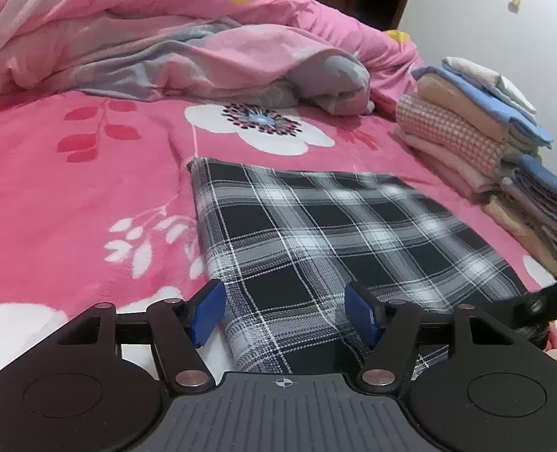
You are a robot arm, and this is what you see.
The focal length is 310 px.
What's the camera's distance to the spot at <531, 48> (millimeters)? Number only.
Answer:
951
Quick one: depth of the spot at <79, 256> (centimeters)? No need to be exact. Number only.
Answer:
17
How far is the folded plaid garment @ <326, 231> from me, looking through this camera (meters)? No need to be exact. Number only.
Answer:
0.22
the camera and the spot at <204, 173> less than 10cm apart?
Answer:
No.
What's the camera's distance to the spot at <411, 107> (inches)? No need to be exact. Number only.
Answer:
23
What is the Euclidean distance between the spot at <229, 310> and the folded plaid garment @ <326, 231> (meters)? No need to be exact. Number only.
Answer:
0.09
